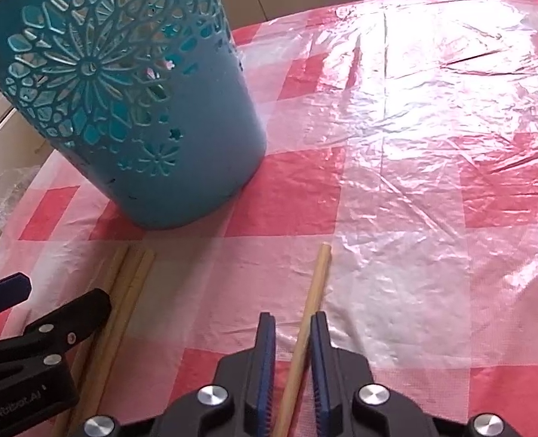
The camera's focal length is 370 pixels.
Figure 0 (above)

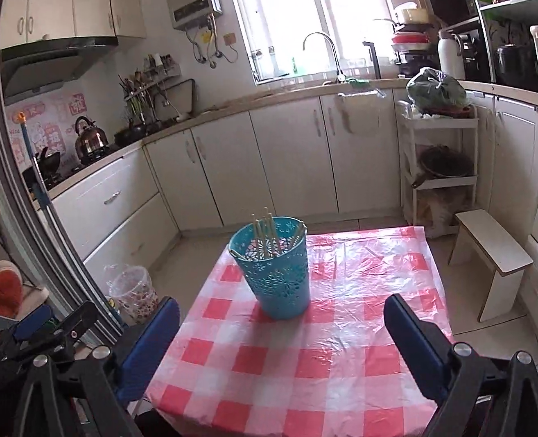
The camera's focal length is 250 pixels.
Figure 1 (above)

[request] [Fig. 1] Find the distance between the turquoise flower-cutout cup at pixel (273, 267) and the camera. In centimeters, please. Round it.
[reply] 38 centimeters.
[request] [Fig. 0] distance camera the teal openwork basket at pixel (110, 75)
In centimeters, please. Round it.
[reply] It's roughly 13 centimeters from the lens.
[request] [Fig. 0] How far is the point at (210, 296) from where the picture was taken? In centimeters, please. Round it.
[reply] The depth is 16 centimeters.
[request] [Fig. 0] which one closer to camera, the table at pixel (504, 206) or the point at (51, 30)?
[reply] It's the point at (51, 30).
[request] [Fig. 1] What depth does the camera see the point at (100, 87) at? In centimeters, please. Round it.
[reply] The depth is 156 centimeters.
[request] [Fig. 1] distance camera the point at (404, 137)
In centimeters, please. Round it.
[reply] Somewhere near 107 centimeters.
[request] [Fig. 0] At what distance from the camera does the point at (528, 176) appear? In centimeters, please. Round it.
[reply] Looks like 13 centimeters.
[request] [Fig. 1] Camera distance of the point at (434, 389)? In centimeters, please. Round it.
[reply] 6 centimeters.
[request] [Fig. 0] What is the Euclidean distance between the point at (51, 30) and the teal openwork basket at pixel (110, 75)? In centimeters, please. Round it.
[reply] About 3 centimeters.
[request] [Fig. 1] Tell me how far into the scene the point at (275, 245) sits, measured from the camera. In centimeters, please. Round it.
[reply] It's about 47 centimeters away.
